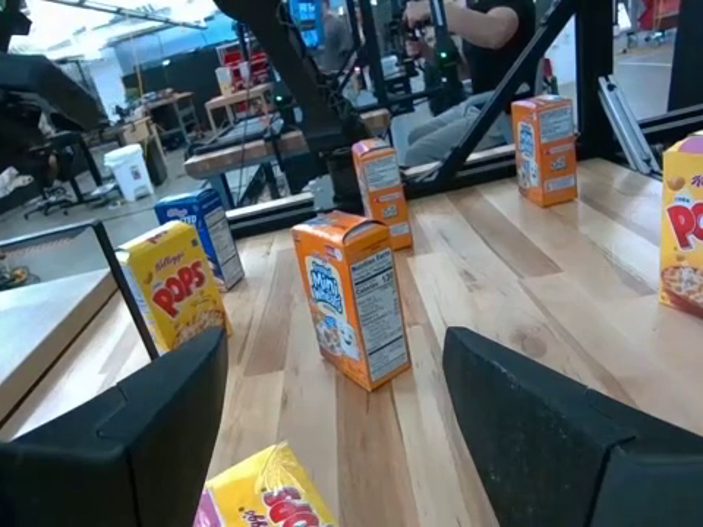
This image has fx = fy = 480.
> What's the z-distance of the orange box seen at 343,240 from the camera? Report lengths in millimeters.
316 millimeters.
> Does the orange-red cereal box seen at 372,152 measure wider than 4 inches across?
No.
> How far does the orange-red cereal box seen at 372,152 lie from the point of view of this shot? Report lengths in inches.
20.9 inches.
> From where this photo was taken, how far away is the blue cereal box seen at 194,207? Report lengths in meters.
0.556 meters.
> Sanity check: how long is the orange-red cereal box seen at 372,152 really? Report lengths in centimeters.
13.0 centimeters.
